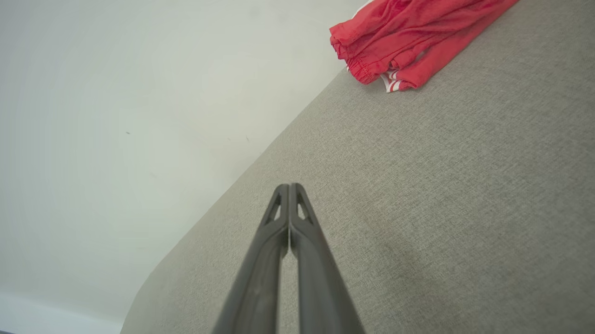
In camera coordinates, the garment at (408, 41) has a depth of twenty-four centimetres.
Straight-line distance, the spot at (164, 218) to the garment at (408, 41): seventy-eight centimetres.
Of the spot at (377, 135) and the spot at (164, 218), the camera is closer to the spot at (377, 135).
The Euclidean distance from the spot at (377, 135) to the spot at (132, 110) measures sixty-one centimetres.
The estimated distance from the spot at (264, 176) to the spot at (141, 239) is sixty-one centimetres.
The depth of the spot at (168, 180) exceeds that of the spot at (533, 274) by fifty-six centimetres.
